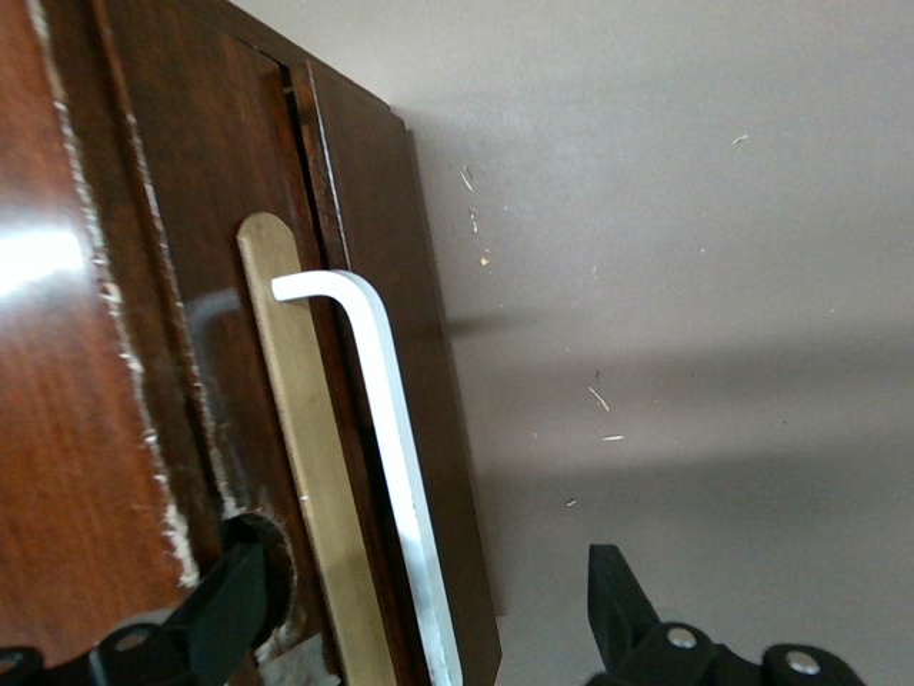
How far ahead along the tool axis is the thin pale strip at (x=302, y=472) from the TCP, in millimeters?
8 millimeters
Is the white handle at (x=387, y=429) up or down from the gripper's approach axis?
up
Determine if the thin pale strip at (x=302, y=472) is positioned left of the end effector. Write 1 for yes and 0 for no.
1
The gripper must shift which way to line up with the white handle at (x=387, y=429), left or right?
left
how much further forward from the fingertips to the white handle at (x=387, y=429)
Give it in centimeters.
1 centimeter
